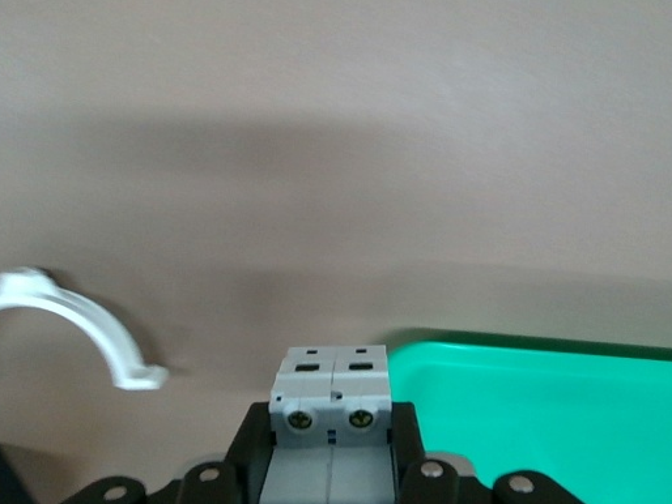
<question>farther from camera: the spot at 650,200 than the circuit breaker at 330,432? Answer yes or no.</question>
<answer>yes</answer>
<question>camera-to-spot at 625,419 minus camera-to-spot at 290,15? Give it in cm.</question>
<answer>5.0 centimeters</answer>
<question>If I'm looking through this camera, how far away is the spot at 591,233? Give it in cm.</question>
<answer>29.9 centimeters</answer>
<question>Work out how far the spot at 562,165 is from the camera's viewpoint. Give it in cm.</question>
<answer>29.0 centimeters</answer>
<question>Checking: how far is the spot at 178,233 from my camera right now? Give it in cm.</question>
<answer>31.3 centimeters</answer>
